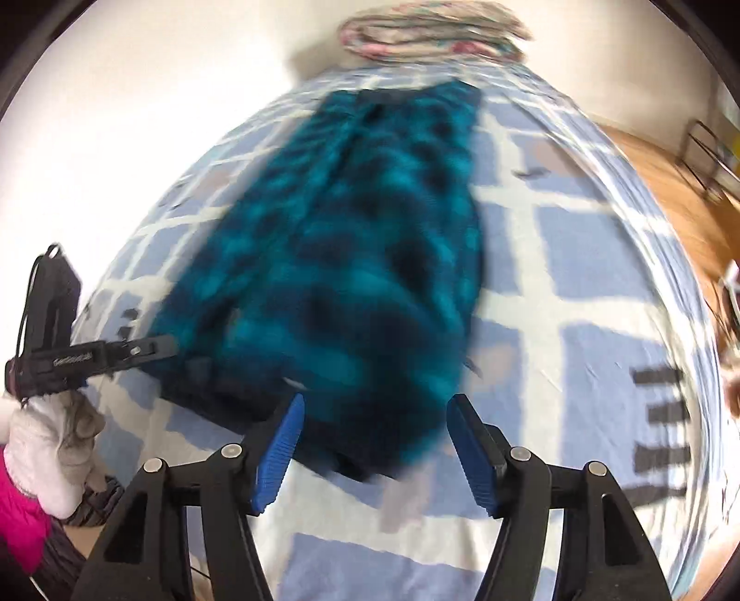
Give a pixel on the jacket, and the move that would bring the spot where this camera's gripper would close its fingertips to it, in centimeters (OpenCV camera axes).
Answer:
(351, 277), offset (-1.4, -6.3, 4.4)

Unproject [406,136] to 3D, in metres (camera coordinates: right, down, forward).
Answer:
(0.037, -0.204, 0.265)

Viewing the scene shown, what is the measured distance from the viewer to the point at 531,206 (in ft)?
0.79

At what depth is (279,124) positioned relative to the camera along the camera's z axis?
0.55m

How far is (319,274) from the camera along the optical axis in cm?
18.1

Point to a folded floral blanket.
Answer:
(430, 32)

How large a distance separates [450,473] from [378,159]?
26.0cm

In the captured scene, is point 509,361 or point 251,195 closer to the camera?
point 509,361

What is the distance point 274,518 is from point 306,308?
142 millimetres

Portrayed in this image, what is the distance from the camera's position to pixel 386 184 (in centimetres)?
21.3

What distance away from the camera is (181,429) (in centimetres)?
19.3

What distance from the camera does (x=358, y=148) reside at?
28.4cm

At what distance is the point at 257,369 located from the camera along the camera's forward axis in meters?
0.16

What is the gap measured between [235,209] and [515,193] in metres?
0.32

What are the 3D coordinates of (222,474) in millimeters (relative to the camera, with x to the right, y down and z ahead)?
(-41, 42, 63)

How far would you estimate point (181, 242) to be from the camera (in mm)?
354

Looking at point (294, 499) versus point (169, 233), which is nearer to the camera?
point (294, 499)

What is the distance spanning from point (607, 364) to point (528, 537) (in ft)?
0.57

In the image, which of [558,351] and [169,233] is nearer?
[558,351]
